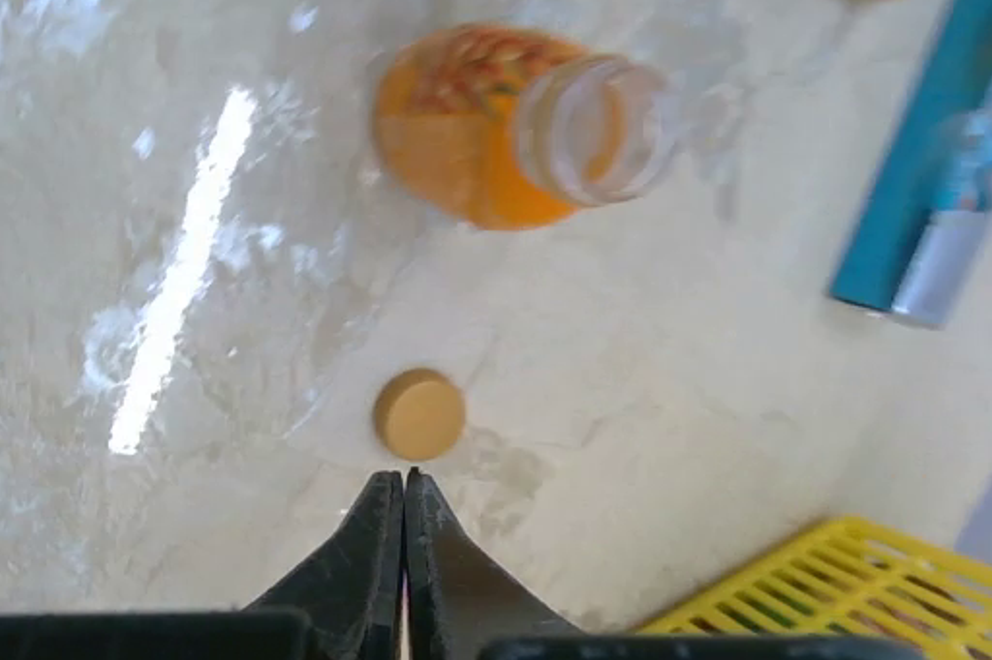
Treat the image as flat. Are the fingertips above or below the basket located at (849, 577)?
Above.
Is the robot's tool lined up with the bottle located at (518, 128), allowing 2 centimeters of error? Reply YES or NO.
NO.
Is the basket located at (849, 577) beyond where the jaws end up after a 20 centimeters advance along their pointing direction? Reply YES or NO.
NO.
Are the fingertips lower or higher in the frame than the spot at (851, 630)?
Higher.
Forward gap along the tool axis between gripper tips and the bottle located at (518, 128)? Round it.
11 centimeters.
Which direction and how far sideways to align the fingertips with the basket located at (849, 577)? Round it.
25 centimeters right.
